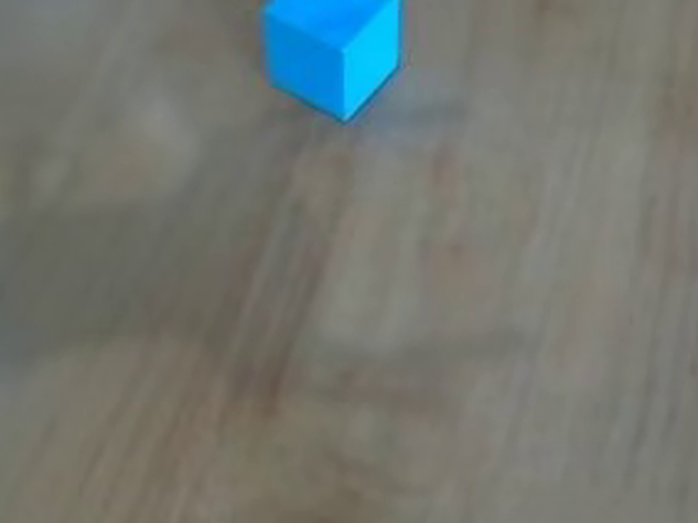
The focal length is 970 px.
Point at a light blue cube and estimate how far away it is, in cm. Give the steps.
Position in the image: (330, 30)
Opposite edges: (268, 5), (393, 67)
Apparent size = √((393 − 268)² + (67 − 5)²) = 140 px
Physical size ≈ 4.4 cm
Depth = focal length × physical size ÷ apparent size = 970 × 4.4 ÷ 140 = 30.5 cm
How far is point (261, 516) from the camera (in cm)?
24.7
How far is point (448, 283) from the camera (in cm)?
28.0
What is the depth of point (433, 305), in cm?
27.7
